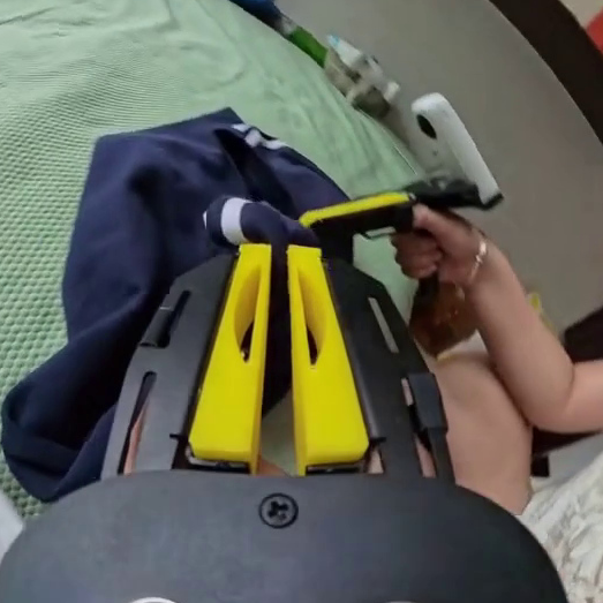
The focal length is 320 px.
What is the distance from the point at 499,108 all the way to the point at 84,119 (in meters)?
1.21

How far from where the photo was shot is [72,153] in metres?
0.23

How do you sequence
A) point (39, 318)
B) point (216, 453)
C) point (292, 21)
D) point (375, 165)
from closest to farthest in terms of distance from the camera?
point (216, 453)
point (39, 318)
point (375, 165)
point (292, 21)

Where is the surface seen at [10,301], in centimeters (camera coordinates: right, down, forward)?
(-19.3, 0.6, 16.4)

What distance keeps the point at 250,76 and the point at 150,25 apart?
21.8 centimetres

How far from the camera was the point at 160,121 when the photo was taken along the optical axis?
32.0 centimetres

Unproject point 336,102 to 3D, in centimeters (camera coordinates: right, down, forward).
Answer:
(9.6, -51.6, 74.4)

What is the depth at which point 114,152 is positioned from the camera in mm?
235

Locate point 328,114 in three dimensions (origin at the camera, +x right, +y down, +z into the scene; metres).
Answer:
(0.065, -0.421, 0.658)

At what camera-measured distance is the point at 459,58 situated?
0.83m

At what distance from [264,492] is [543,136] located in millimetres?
1335

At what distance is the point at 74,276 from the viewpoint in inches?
7.65

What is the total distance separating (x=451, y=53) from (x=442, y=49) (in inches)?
1.39

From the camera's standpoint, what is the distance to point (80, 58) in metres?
0.28

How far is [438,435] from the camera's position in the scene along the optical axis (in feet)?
0.23

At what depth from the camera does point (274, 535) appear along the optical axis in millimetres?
47

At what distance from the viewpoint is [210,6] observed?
63.1cm

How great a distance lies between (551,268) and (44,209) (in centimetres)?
156.1

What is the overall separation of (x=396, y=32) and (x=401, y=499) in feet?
4.18

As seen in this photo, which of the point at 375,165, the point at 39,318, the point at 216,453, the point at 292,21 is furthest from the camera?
the point at 292,21

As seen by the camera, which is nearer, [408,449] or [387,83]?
[408,449]

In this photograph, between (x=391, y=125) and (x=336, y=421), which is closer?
(x=336, y=421)

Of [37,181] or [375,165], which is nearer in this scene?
[37,181]
